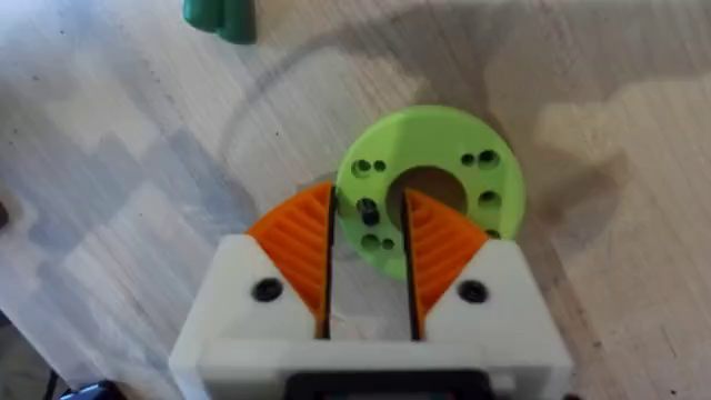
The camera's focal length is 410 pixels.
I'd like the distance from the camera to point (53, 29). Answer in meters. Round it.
0.21m
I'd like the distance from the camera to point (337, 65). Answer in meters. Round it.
0.19m
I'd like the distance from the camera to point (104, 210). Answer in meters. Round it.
0.25m
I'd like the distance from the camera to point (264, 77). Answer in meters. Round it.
0.20m
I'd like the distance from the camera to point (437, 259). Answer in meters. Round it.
0.14m
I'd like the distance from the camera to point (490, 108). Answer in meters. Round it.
0.19m
